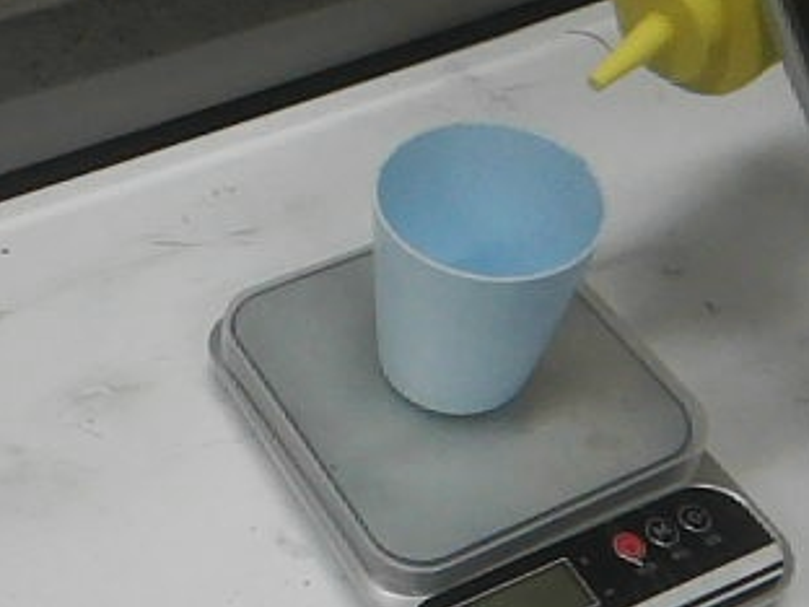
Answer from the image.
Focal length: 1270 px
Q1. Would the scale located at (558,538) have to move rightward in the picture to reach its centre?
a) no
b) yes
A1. a

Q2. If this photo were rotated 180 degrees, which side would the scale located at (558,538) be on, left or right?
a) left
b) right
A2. a

